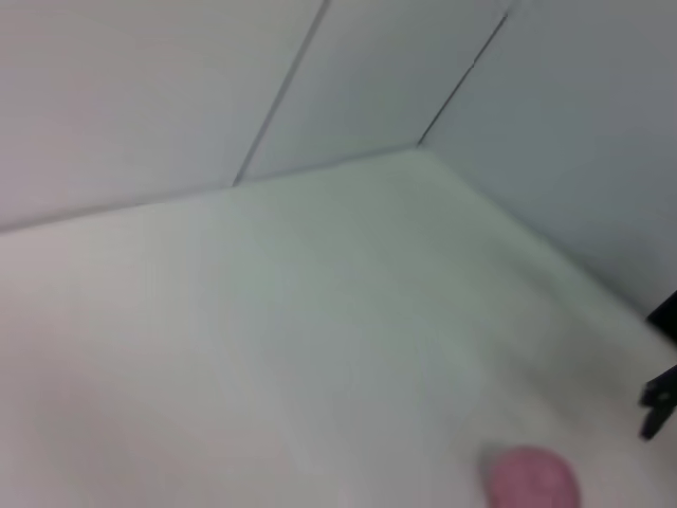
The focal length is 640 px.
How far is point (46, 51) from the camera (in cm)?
34.7
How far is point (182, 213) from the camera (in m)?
0.54
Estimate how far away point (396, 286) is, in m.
0.61
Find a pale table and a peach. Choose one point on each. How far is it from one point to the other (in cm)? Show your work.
Pale table: at (266, 316), depth ≈ 49.2 cm
Peach: at (532, 479), depth ≈ 43.5 cm
Difference across the image ≈ 21.1 cm
Depth difference = 49.2 - 43.5 = 5.7 cm
Straight-line distance = √(difference across the image² + depth difference²) = √(21.1² + 5.7²) = 21.9 cm
